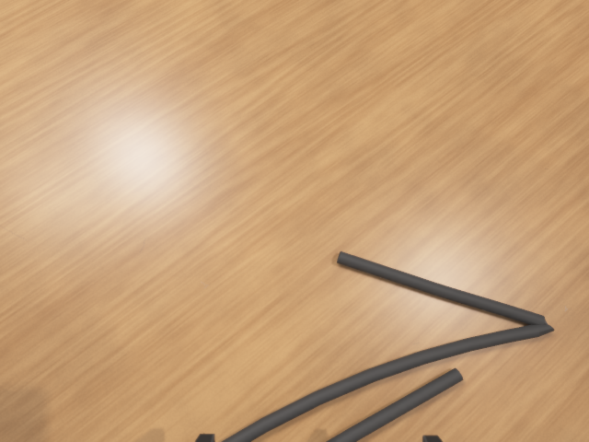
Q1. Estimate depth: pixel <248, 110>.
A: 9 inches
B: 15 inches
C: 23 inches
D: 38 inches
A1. A

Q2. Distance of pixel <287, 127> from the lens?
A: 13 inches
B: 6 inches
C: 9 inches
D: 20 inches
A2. C

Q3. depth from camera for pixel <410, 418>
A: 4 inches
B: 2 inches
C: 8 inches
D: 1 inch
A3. C

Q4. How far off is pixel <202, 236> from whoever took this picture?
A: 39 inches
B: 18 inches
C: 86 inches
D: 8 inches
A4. D

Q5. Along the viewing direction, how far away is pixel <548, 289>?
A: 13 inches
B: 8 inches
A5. B

